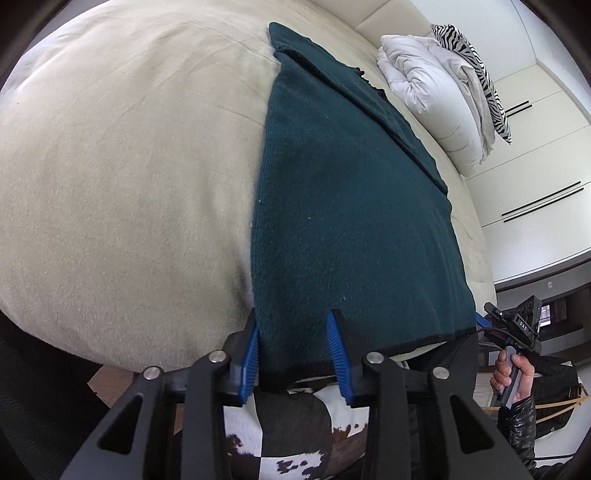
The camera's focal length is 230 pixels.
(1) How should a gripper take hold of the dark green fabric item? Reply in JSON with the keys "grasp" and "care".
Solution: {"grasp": "pinch the edge of the fabric between the jaws", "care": "lift slowly so it doesn't bunch up or stretch"}
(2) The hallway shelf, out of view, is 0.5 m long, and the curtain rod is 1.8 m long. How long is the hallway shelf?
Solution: The hallway shelf is 0.5 m long.
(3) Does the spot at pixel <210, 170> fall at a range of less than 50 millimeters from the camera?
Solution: No
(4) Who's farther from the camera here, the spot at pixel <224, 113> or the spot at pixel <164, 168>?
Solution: The spot at pixel <224, 113>
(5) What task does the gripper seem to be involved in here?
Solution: folding a garment
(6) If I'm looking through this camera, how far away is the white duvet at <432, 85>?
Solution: 497 millimeters
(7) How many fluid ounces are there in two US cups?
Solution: 16 fluid ounces
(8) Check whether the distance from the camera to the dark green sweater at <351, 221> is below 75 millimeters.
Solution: No
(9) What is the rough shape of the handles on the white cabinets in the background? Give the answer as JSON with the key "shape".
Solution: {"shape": "long thin straight bars"}
